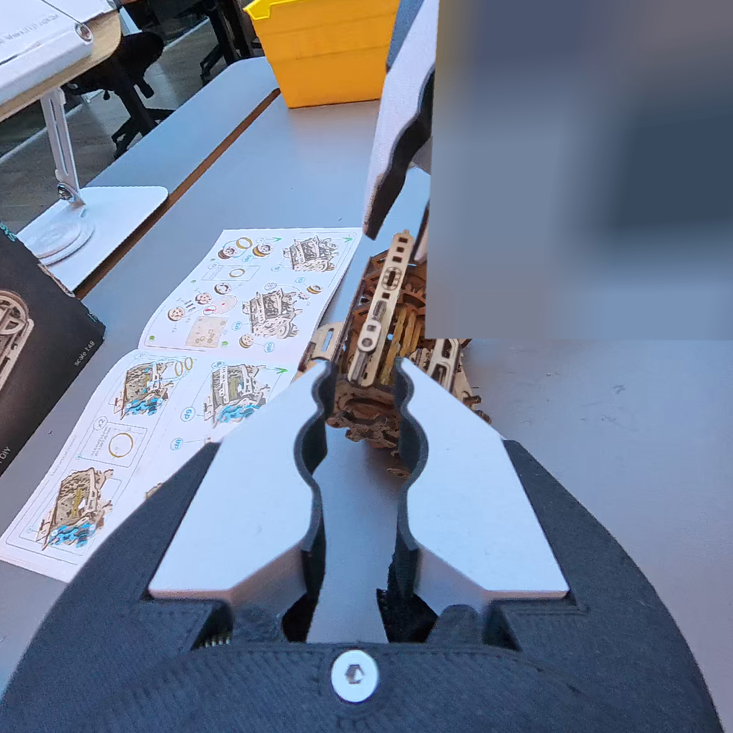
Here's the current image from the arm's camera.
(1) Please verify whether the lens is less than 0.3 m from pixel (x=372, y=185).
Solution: yes
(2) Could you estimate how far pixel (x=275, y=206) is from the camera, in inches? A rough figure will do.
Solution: 16 in
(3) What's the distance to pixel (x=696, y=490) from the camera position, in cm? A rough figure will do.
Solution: 17 cm
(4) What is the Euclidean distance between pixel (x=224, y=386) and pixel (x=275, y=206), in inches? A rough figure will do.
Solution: 9 in
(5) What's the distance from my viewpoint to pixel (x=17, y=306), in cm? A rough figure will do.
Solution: 26 cm
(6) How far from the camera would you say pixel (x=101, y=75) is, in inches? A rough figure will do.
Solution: 85 in
